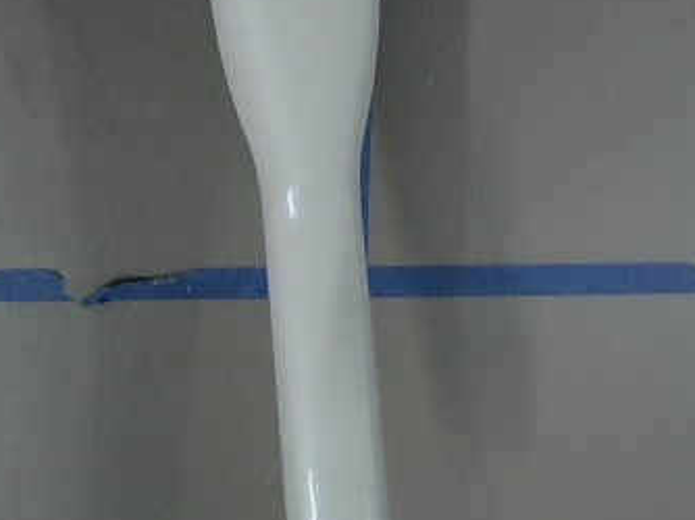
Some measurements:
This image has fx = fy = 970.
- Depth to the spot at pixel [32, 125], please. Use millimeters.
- 262 mm
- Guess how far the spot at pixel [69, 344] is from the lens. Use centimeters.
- 28.3 cm
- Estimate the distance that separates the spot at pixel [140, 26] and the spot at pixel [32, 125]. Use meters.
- 0.041 m
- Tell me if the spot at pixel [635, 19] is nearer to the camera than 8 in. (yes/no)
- no
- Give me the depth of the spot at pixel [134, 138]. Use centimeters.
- 26.7 cm
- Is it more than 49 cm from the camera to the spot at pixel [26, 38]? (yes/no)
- no
